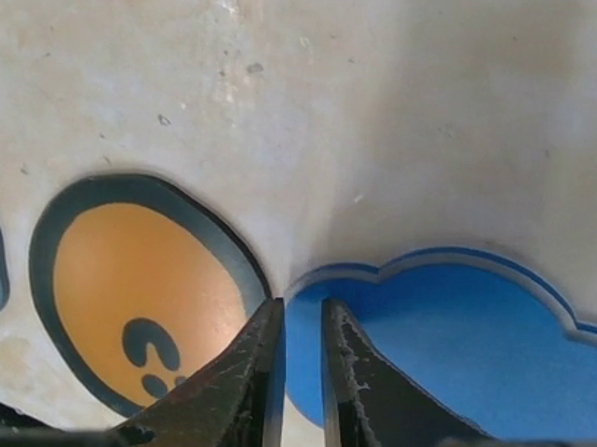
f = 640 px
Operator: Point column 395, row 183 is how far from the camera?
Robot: ~13.1 centimeters
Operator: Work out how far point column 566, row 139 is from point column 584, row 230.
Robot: ~1.9 centimeters
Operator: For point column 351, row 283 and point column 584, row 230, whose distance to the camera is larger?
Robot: point column 351, row 283
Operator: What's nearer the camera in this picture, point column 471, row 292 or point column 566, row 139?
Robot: point column 566, row 139
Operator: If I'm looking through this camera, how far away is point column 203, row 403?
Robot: ~8.5 centimeters
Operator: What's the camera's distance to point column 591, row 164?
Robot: ~11.3 centimeters
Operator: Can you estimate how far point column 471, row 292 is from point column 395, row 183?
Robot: ~2.9 centimeters
